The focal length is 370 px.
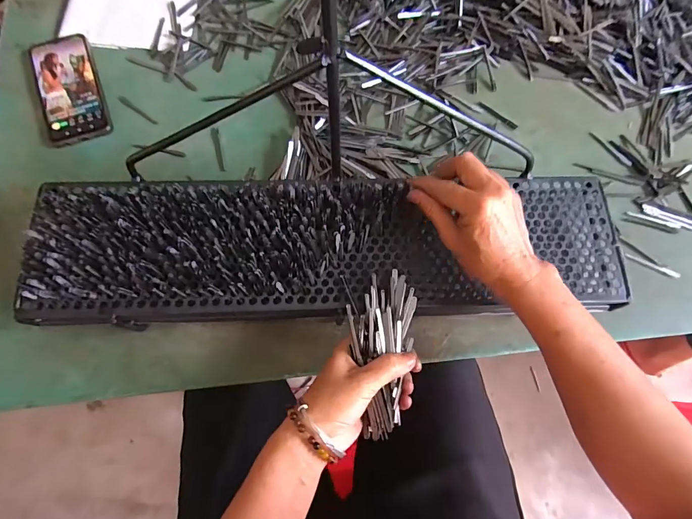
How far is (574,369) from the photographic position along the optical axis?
0.941 ft

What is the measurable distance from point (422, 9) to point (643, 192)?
405 mm

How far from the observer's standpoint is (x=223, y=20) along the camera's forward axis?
1.852ft

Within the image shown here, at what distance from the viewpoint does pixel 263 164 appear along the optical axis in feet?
1.603

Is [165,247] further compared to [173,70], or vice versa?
[173,70]

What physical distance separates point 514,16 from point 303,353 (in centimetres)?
55.3

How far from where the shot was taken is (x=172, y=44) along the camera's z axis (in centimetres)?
54.4

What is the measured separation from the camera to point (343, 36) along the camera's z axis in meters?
0.551

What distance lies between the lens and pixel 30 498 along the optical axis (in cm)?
92.6

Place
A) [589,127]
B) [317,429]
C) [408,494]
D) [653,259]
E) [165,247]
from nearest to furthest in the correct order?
[317,429] < [165,247] < [408,494] < [653,259] < [589,127]

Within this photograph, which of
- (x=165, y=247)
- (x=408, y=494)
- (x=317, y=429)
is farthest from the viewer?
(x=408, y=494)

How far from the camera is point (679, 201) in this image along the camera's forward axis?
0.472 m

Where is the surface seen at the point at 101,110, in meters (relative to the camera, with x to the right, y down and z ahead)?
(-0.321, -0.195, 0.503)

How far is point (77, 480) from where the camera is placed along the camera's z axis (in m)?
0.931

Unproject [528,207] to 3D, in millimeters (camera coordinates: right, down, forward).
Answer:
(201, -56, 402)

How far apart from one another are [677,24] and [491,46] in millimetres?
302

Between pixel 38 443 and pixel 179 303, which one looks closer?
pixel 179 303

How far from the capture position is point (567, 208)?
400mm

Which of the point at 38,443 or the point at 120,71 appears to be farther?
the point at 38,443

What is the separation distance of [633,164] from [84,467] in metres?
1.305

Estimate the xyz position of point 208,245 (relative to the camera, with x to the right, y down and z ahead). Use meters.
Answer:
(-0.132, -0.013, 0.361)

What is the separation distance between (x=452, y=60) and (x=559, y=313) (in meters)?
0.410

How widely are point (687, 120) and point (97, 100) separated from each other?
0.815 m
